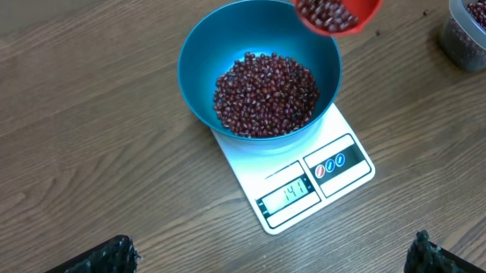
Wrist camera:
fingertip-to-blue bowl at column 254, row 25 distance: 12.1 inches
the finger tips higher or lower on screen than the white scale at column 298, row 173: lower
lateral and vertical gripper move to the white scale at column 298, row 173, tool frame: right 1.1 inches / down 4.0 inches
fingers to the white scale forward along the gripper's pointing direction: 8.8 inches
